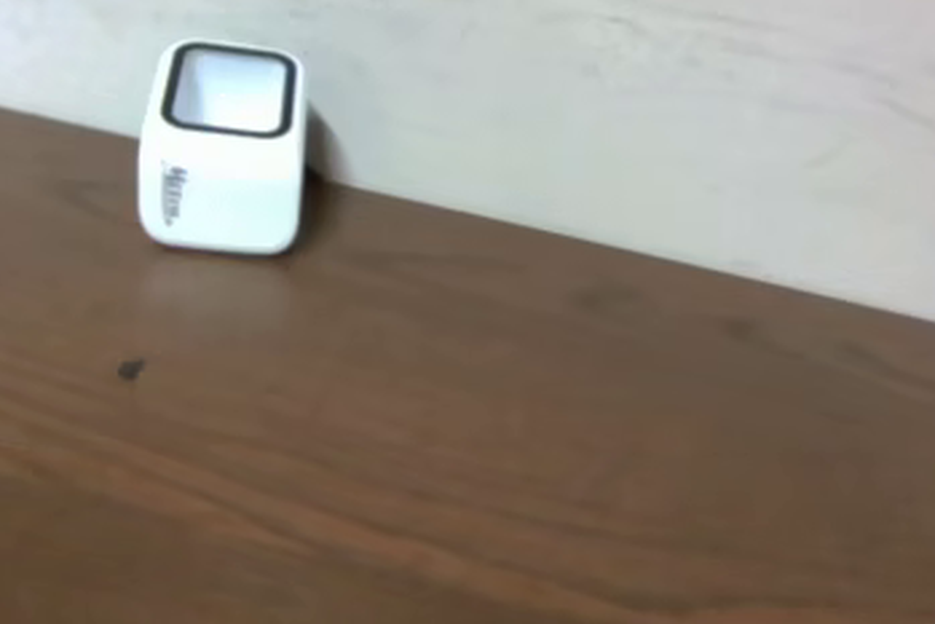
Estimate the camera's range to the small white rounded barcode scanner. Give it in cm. 49
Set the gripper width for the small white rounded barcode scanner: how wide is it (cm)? 9
